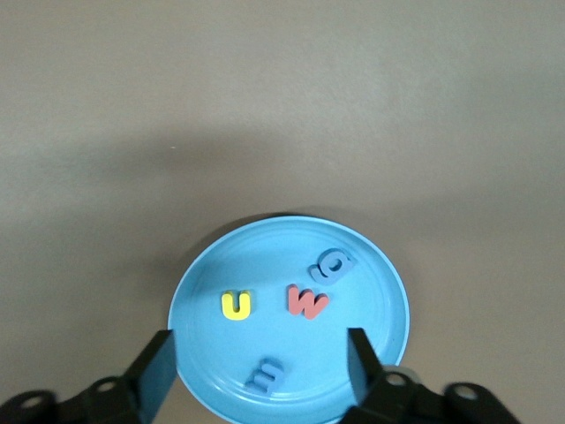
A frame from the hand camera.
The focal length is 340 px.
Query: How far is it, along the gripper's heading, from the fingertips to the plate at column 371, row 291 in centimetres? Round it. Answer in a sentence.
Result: Measured along the approach axis, the fingertips are short of the plate at column 371, row 291 by 12 cm.
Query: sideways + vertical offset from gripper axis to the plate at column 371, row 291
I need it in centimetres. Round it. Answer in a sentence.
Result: The alignment correction needed for the plate at column 371, row 291 in the gripper frame is 9 cm right and 2 cm down.
